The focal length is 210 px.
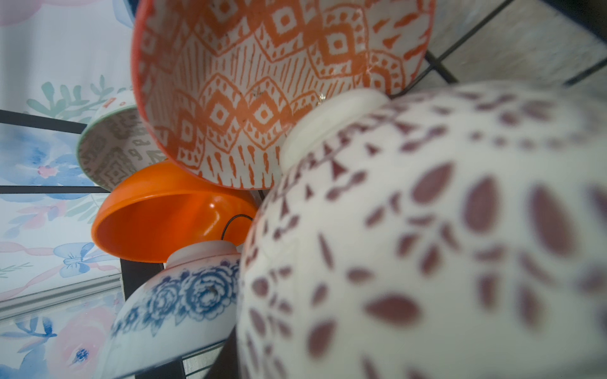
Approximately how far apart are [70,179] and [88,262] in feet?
0.91

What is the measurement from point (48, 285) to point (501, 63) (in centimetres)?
81.0

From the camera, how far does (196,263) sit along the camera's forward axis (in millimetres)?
113

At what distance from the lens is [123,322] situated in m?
0.10

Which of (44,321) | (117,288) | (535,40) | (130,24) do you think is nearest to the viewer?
(535,40)

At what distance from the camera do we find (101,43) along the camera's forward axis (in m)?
0.24

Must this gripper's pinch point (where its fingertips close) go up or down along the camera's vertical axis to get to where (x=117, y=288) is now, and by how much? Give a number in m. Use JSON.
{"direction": "down", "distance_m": 0.208}

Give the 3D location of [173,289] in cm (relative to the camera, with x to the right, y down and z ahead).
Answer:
(-5.3, 4.4, 10.0)

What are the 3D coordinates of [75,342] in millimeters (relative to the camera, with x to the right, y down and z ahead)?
(-498, 337, 498)

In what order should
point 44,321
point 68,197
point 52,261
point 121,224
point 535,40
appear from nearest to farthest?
point 535,40 → point 121,224 → point 68,197 → point 52,261 → point 44,321

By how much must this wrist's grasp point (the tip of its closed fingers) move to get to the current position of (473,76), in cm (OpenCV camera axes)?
(9.2, -10.2, 0.9)

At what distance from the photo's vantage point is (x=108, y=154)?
0.563 feet

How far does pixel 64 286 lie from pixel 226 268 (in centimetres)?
68.3

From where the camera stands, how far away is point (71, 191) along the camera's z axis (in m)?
0.35

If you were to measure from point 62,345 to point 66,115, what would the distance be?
1.721ft

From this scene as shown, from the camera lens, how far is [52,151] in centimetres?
29.9

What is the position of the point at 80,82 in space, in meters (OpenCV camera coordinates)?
(-0.253, -0.124, 0.260)

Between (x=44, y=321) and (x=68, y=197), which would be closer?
(x=68, y=197)

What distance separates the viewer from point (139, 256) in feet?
0.58

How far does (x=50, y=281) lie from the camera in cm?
48.8

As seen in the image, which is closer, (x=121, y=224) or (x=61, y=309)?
(x=121, y=224)

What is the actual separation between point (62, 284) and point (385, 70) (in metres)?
0.77

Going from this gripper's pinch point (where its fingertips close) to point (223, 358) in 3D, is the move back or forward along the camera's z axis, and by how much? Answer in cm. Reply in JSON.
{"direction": "back", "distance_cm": 3.3}

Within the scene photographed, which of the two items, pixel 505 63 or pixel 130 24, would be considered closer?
pixel 505 63

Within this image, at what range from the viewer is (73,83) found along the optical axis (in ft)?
0.84

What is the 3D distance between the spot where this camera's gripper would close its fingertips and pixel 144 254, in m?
0.15
